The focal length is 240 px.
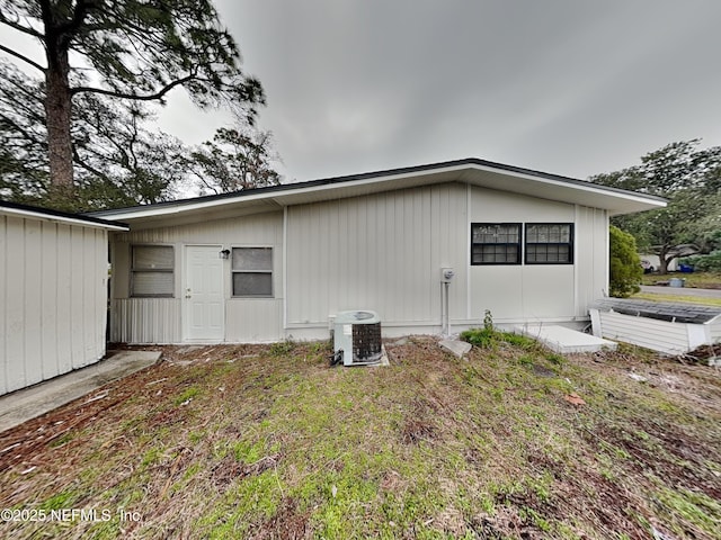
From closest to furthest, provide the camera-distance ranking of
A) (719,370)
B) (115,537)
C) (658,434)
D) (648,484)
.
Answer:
1. (115,537)
2. (648,484)
3. (658,434)
4. (719,370)

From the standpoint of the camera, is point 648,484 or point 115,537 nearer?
point 115,537

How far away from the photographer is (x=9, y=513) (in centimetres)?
153

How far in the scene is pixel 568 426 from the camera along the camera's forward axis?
90.7 inches

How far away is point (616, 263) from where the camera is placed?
19.8 feet

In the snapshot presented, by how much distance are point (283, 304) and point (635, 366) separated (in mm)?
5869

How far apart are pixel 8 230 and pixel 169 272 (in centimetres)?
199

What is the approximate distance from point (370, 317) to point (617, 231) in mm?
7196

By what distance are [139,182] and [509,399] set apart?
1174 centimetres

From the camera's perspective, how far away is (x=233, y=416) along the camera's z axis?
8.11 ft

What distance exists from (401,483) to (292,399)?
1525 millimetres

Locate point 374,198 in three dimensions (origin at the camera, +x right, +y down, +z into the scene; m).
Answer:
(0.28, -1.44, 4.74)

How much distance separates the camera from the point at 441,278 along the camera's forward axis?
486 cm

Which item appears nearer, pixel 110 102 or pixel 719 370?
pixel 719 370

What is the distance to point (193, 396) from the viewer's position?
2844 millimetres

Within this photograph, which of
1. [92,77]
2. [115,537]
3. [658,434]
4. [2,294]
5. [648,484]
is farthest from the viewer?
[92,77]

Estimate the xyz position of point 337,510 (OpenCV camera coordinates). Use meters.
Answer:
(-0.15, 1.54, 1.51)

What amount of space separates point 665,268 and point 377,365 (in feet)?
91.7

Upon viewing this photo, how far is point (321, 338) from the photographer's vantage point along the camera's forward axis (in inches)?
187

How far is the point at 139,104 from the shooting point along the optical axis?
7188mm

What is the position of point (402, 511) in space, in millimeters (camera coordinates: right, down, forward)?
(271, 1549, 1512)

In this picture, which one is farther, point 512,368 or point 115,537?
point 512,368

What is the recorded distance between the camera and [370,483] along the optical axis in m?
1.71
